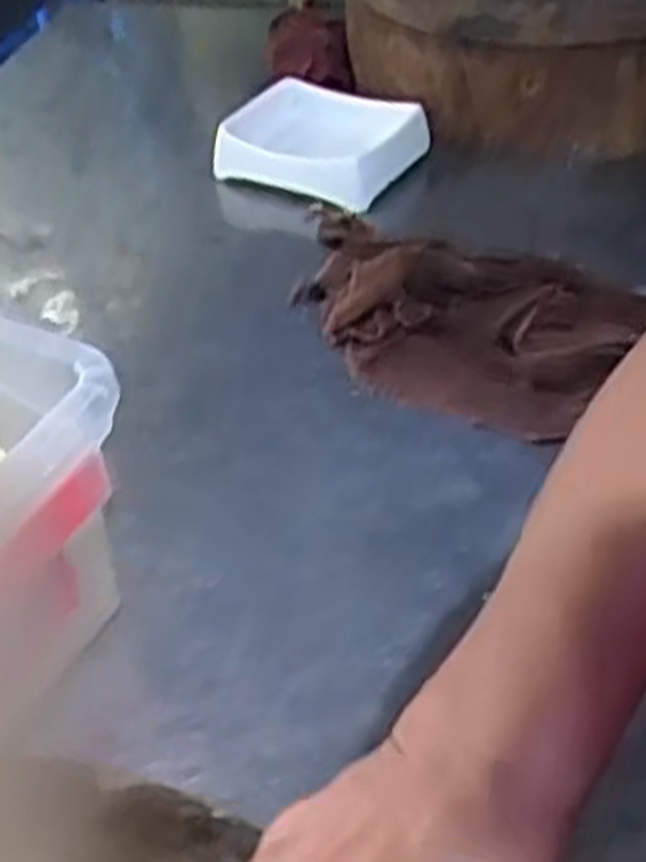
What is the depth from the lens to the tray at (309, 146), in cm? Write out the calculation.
Edge pixels: (219, 123), (415, 162)
Actual span across the view ≈ 17.5 cm
Apparent span = √((415 − 219)² + (162 − 123)²) = 200 px
Focal length ≈ 1180 px
Depth = focal length × actual span / apparent span = 1180 × 17.5 / 200 = 103.2 cm
